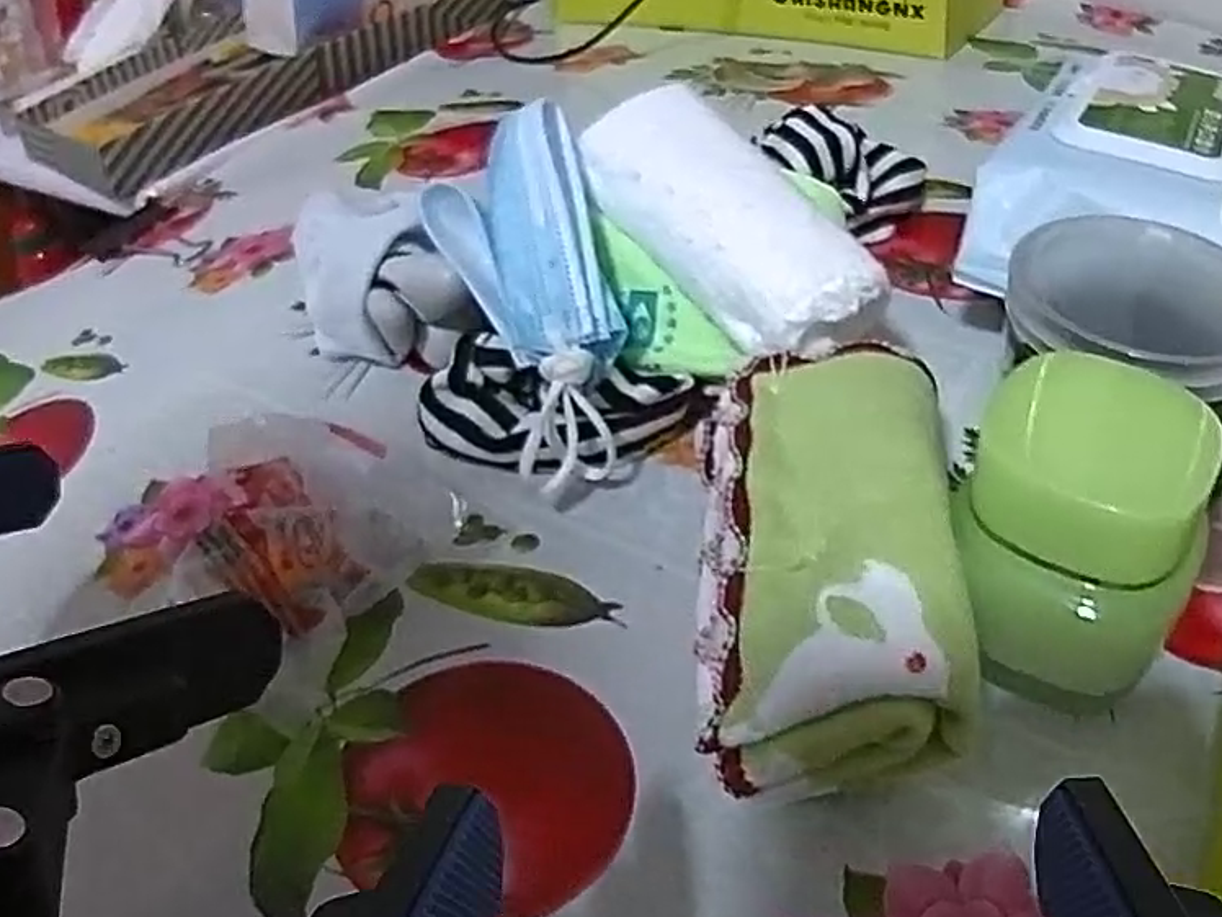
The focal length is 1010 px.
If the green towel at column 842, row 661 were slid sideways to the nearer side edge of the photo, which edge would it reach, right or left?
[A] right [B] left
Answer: [A]
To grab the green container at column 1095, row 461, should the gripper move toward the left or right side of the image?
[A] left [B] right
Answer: [B]
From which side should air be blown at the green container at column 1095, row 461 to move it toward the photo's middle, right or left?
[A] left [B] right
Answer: [B]
